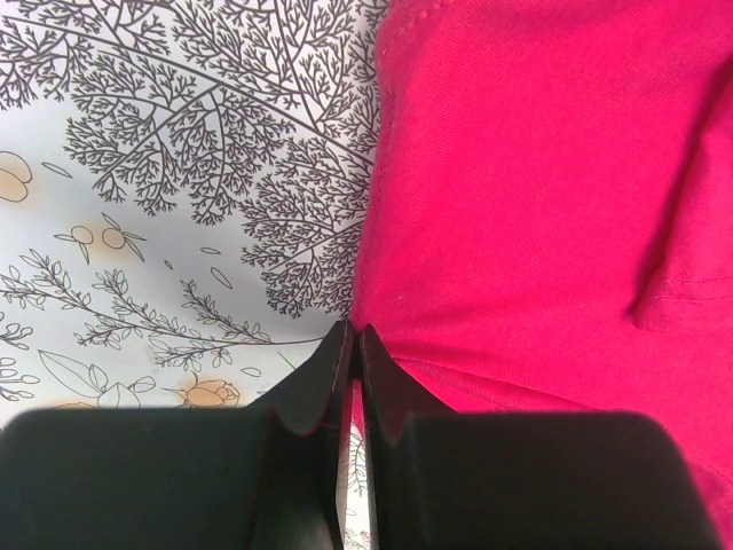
What's the camera depth reading for point (75, 53)? I need it in m. Leave out the unit. -> 0.108
please estimate depth for point (661, 374)
I need it in m. Leave out the unit. -> 0.162
the camera and point (561, 372) more than 0.08 m apart? -> yep
